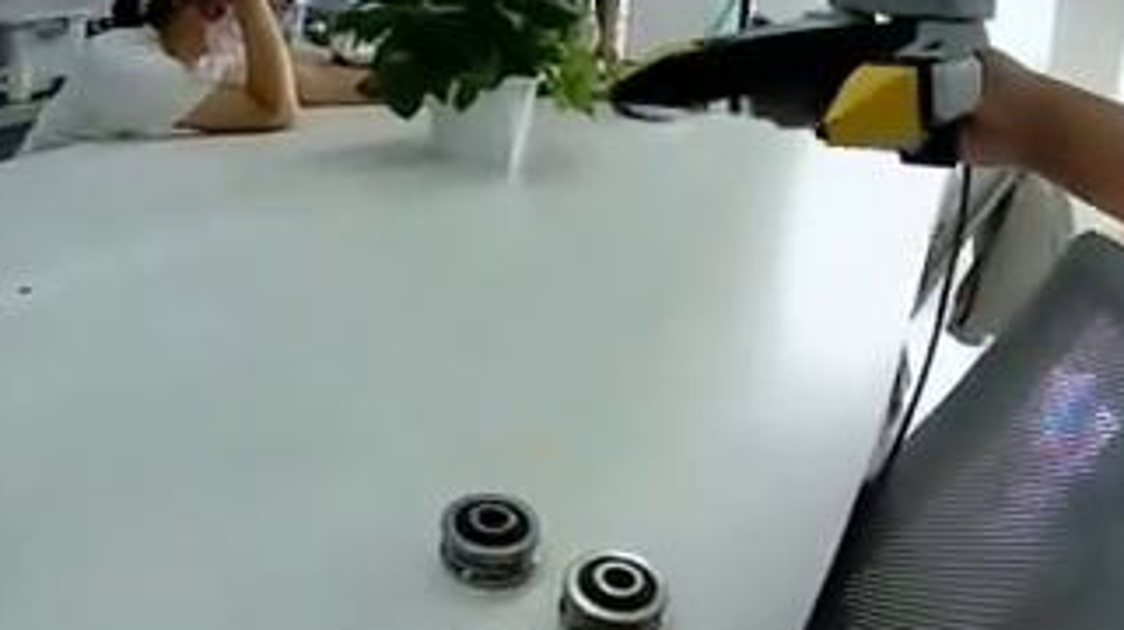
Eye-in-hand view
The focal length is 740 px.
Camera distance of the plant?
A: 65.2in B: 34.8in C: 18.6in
B

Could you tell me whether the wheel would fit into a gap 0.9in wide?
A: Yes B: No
B

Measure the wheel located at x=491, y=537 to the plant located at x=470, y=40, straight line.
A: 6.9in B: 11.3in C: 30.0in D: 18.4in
C

